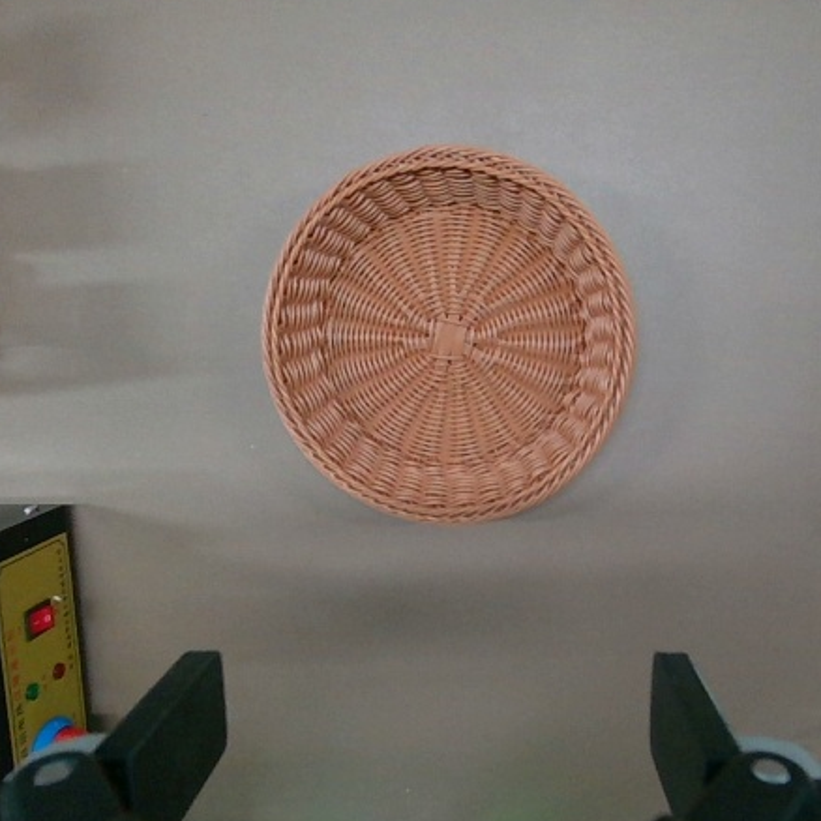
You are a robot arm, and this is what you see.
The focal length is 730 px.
The real-world width of the basket @ x=448, y=313 is close to 29.1 cm.
The camera sees the basket @ x=448, y=313 at a depth of 60.8 cm.
